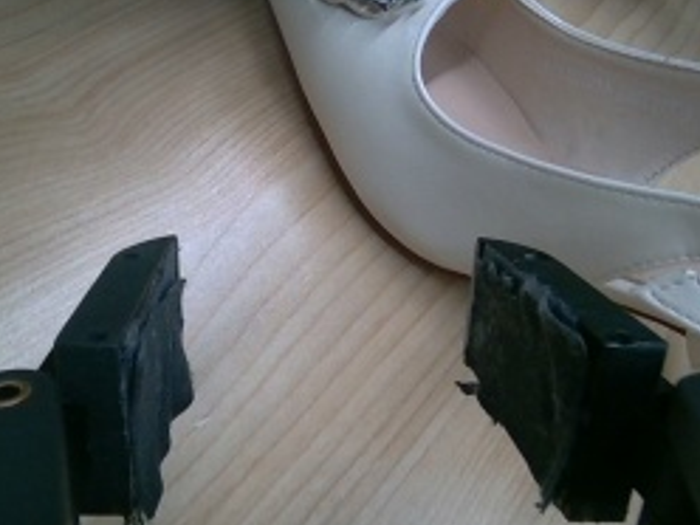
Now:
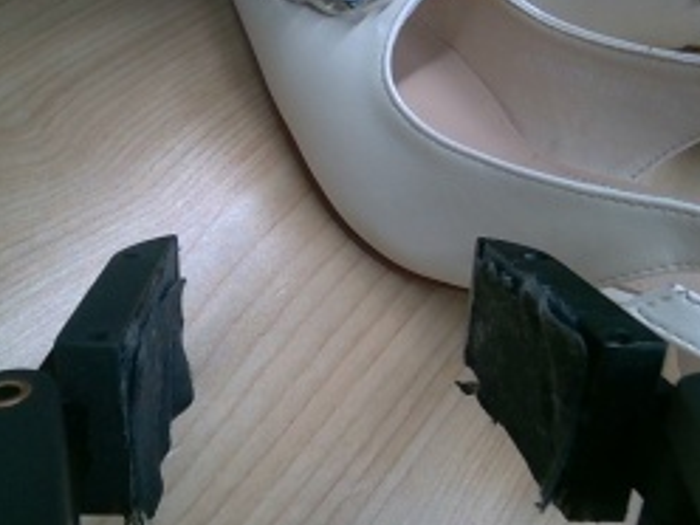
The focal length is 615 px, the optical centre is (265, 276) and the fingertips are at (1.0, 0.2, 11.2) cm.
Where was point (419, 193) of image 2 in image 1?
[443, 186]
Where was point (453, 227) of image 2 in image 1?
[474, 219]
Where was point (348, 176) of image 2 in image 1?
[376, 169]
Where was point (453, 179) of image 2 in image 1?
[476, 173]
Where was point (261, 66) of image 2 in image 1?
[294, 64]
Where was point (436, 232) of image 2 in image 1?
[457, 225]
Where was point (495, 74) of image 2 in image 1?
[516, 80]
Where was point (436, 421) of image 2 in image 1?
[451, 408]
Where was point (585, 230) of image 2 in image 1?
[603, 223]
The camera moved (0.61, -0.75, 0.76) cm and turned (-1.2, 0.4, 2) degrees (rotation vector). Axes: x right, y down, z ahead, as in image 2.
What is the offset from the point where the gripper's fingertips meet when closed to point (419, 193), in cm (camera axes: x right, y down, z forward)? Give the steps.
Match in image 1: (443, 186)
Lens distortion: small
Corrected for the turn = (443, 186) rotated by (1.2, -0.4, -2) degrees = (435, 167)
Shift in y = 167 - 193 = -26 px
Pixels from centre = 167 - 276 = -109 px
Depth = (focal length * move down - pixels from centre * move ahead) / shift = (615 * (-0.75) - (-109) * 0.76) / (-26) = (-461.25 - (-82.84)) / (-26) = -378.41 / (-26) = 14.6 cm
Right of the camera = (x - centre x) * depth / focal length = (419 - 265) * 14.6 / 615 = 3.7 cm
Down from the camera = (y - centre y) * depth / focal length = (193 - 276) * 14.6 / 615 = -2.0 cm
From the fingertips = (right, down, depth) - fingertips = (3.7, -2.0, 14.6) - (1.0, 0.2, 11.2) = (2.7, -2.2, 3.4) cm
Between the fingers? no
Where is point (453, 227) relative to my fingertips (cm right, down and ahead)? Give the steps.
Match in image 1: (474, 219)
Lens distortion: small
Corrected for the turn = (474, 219) rotated by (1.2, -0.4, -2) degrees = (467, 199)
Shift in y = 199 - 227 = -28 px
Pixels from centre = 199 - 276 = -77 px
Depth = (focal length * move down - pixels from centre * move ahead) / shift = (615 * (-0.75) - (-77) * 0.76) / (-28) = (-461.25 - (-58.52)) / (-28) = -402.73 / (-28) = 14.4 cm
Right of the camera = (x - centre x) * depth / focal length = (453 - 265) * 14.4 / 615 = 4.4 cm
Down from the camera = (y - centre y) * depth / focal length = (227 - 276) * 14.4 / 615 = -1.1 cm
From the fingertips = (right, down, depth) - fingertips = (4.4, -1.1, 14.4) - (1.0, 0.2, 11.2) = (3.4, -1.3, 3.2) cm
Between the fingers? no
